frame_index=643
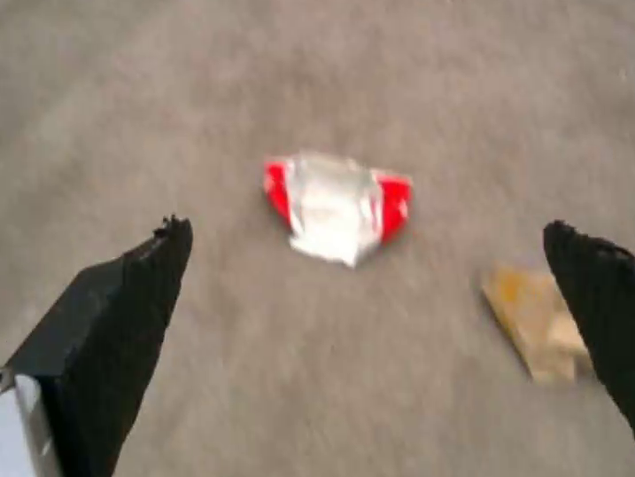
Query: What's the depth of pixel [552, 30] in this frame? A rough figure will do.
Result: About 69 centimetres.
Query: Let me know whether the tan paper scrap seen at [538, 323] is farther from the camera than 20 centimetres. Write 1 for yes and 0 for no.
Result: 1
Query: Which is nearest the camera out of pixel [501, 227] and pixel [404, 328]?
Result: Pixel [404, 328].
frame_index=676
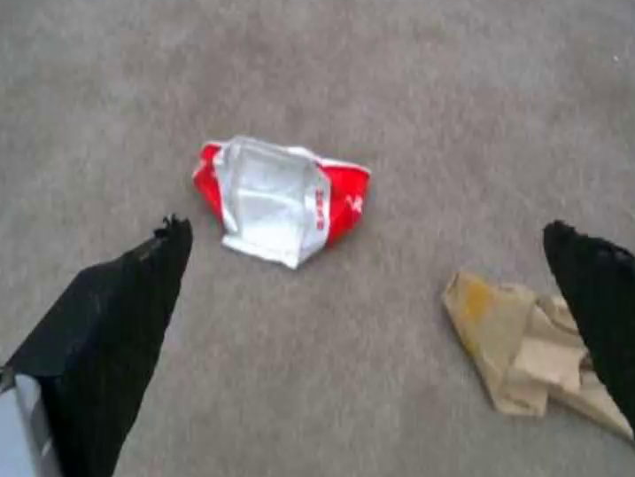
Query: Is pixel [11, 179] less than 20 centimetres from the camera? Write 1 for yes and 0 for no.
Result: 0
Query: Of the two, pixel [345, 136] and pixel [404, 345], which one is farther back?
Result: Pixel [345, 136].
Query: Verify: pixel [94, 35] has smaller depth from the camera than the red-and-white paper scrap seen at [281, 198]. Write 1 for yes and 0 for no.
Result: 0
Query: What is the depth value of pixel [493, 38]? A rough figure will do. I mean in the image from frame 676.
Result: About 57 centimetres.
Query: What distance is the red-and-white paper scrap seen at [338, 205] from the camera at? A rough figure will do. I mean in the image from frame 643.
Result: About 43 centimetres.
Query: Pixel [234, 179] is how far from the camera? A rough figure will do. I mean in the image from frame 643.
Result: About 48 centimetres.
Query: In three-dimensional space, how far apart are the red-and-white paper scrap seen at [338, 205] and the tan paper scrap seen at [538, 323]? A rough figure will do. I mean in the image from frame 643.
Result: About 20 centimetres.
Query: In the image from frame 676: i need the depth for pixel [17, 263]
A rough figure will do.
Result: About 36 centimetres.
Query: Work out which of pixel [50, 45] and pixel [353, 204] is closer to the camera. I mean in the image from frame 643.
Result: Pixel [353, 204].
